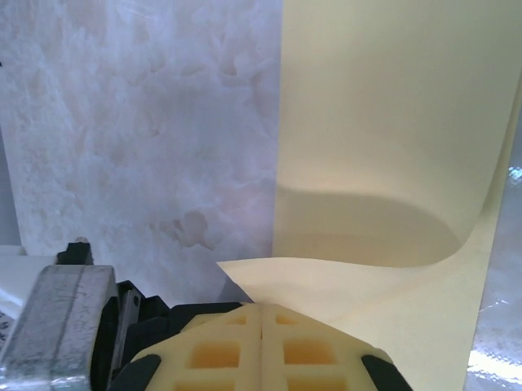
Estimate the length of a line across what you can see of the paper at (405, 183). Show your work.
True span ≈ 9.4 cm
Edges: (279, 158), (499, 202)
Span in pixels = sqrt((499 - 279)^2 + (202 - 158)^2) = 224 px
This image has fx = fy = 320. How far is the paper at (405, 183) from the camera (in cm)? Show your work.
Depth = focal length * true span / span in pixels = 320 * 9.4 / 224 = 13.4 cm
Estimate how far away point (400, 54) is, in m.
0.12
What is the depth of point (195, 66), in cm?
19.6
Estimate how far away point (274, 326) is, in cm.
7.5
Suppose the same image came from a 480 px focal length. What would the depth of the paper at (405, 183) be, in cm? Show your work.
Depth = focal length * true span / span in pixels = 480 * 9.4 / 224 = 20.1 cm
